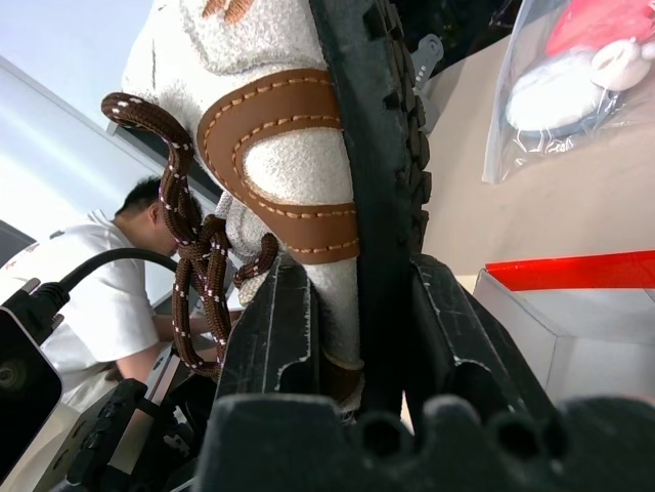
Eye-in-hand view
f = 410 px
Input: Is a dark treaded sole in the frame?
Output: Yes
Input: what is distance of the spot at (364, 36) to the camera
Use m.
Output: 0.068
